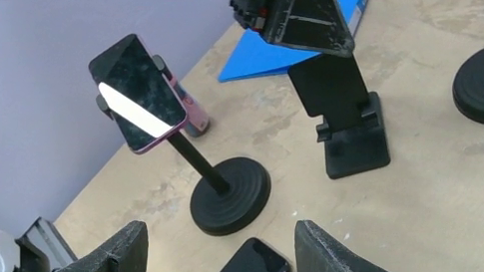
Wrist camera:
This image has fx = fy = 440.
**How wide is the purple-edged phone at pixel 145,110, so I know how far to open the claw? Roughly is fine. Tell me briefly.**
3 in or so.

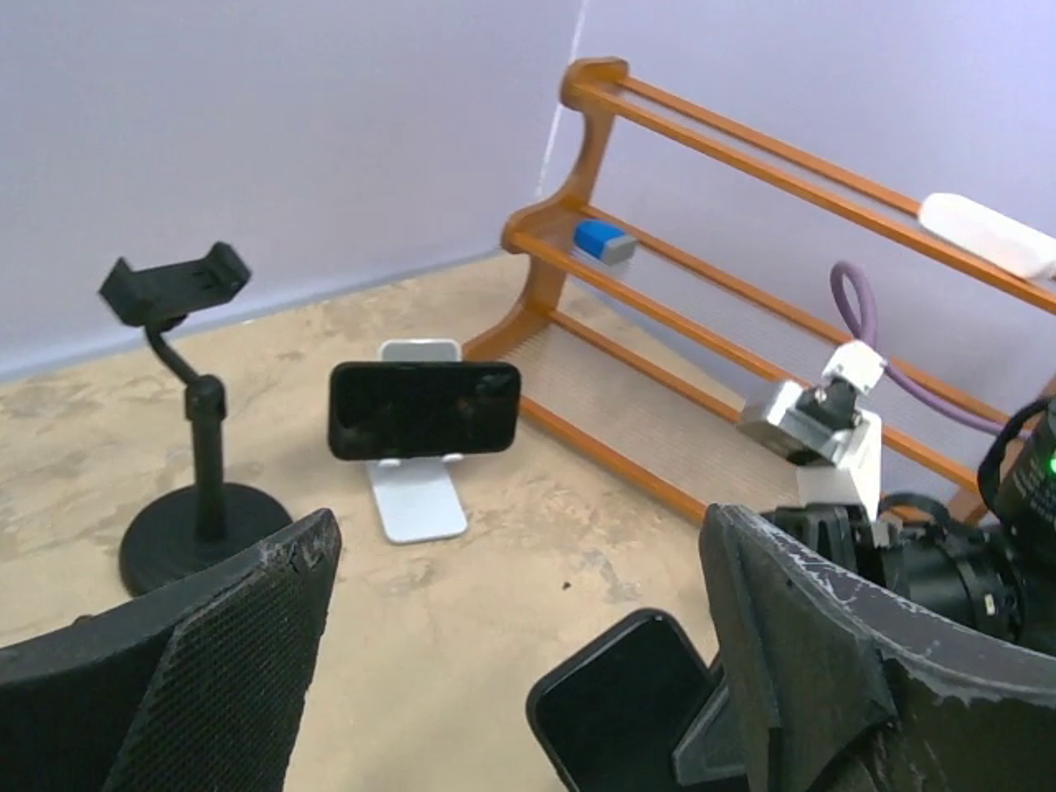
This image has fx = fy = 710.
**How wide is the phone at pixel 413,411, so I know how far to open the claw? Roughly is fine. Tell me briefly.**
3 in or so.

